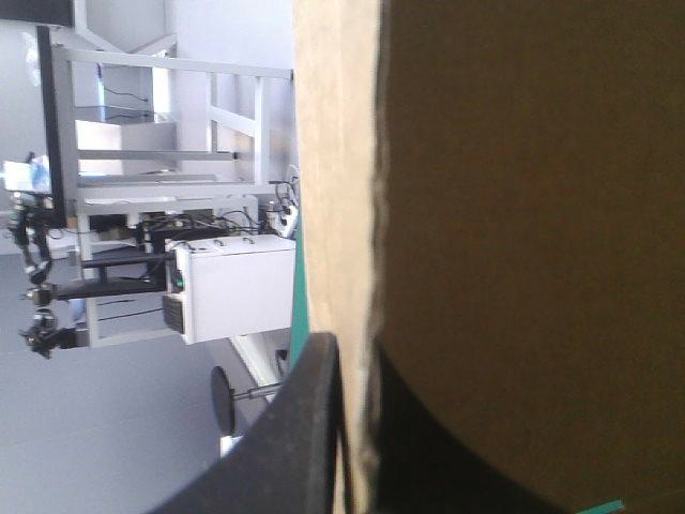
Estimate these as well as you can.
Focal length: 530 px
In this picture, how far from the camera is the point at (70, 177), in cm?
Looks like 244.6 centimeters.
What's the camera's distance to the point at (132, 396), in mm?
Close to 3099 millimeters.
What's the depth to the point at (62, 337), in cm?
271.7 centimeters.
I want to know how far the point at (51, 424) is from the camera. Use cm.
279.7 centimeters.
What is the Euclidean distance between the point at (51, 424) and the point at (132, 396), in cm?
My estimate is 42.9 centimeters.
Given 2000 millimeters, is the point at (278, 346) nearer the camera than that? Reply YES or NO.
NO
